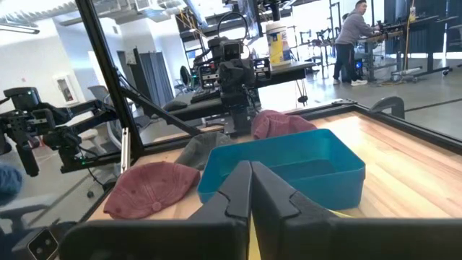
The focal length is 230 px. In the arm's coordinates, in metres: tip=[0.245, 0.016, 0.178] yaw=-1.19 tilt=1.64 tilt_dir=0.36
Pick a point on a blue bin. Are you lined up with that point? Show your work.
Blue bin: pixel (308, 157)
Where the gripper would land if lowered vertically: below the picture
Error right in the picture ≈ 0.125 m
Error up in the picture ≈ 0.358 m
Picture right, in the arm's axes = (cos(yaw), sin(yaw)) = (cos(-1.19), sin(-1.19)) = (0.372, -0.928)
Picture up, in the arm's axes = (-sin(yaw), cos(yaw)) = (0.928, 0.372)
Move = error right × picture right + error up × picture up = 0.125 × (0.372, -0.928) + 0.358 × (0.928, 0.372) = (0.379, 0.017) m
New position = tip + move = (0.245, 0.016) + (0.379, 0.017) = (0.624, 0.033) m
Length of the move = √(0.379² + 0.017²) = 0.379 m
Lined up (within 0.02 m)? 0.379 ≥ 0.02, so no
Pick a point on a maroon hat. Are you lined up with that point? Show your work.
Maroon hat: pixel (153, 185)
Where the gripper would land if lowered vertically: below the picture
Error right in the picture ≈ -0.201 m
Error up in the picture ≈ 0.324 m
Picture right, in the arm's axes = (cos(yaw), sin(yaw)) = (cos(-1.19), sin(-1.19)) = (0.372, -0.928)
Picture up, in the arm's axes = (-sin(yaw), cos(yaw)) = (0.928, 0.372)
Move = error right × picture right + error up × picture up = -0.201 × (0.372, -0.928) + 0.324 × (0.928, 0.372) = (0.226, 0.307) m
New position = tip + move = (0.245, 0.016) + (0.226, 0.307) = (0.471, 0.323) m
Length of the move = √(0.226² + 0.307²) = 0.381 m
Lined up (within 0.02 m)? 0.381 ≥ 0.02, so no
